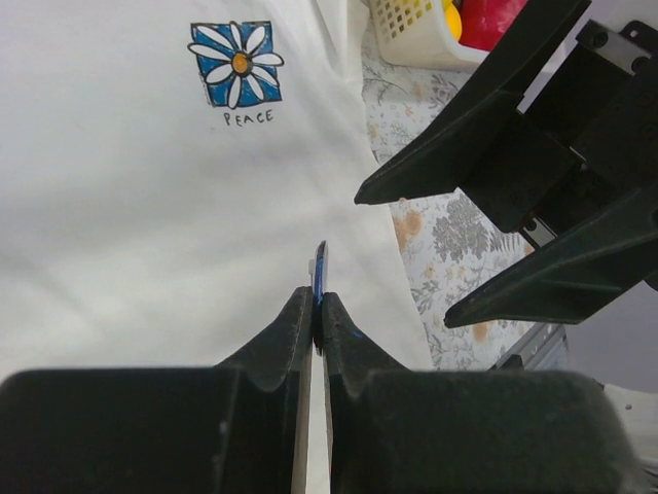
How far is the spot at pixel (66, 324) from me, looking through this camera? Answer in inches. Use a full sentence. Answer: The depth of the spot at pixel (66, 324) is 9.8 in.
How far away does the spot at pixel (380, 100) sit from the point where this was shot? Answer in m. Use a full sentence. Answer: The distance between the lens and the spot at pixel (380, 100) is 0.472 m.
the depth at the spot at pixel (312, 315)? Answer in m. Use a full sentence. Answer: From the viewpoint of this photo, the spot at pixel (312, 315) is 0.117 m away.
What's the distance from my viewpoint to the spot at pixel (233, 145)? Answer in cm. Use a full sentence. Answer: Measured from the camera, the spot at pixel (233, 145) is 33.8 cm away.
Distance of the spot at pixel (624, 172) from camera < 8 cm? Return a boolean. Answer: false
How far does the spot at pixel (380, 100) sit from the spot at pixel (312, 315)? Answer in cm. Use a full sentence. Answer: The distance of the spot at pixel (312, 315) from the spot at pixel (380, 100) is about 41.2 cm.
